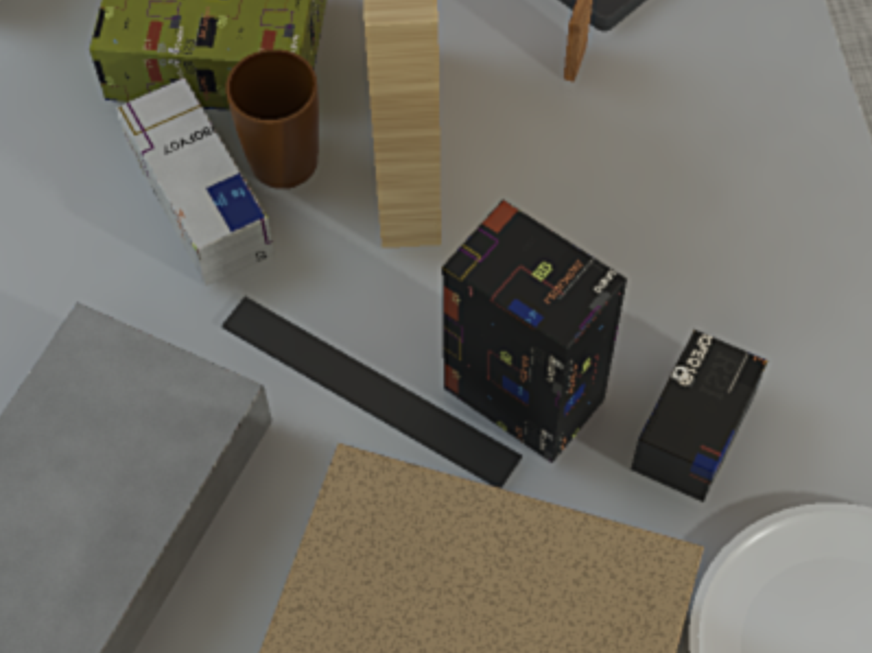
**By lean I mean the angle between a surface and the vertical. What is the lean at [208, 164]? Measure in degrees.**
90

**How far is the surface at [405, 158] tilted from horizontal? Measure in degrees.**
90

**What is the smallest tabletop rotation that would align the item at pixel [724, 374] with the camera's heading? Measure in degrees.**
28

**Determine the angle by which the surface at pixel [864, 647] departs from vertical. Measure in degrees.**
90

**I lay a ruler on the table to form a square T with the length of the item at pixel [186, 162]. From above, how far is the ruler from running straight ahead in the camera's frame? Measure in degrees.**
62

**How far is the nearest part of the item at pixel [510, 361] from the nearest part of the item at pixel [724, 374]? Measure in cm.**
2.9

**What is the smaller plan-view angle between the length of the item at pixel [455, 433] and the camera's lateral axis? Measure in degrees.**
33

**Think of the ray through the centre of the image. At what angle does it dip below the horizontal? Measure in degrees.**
60

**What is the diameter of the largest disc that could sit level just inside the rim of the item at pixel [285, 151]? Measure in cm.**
4.6

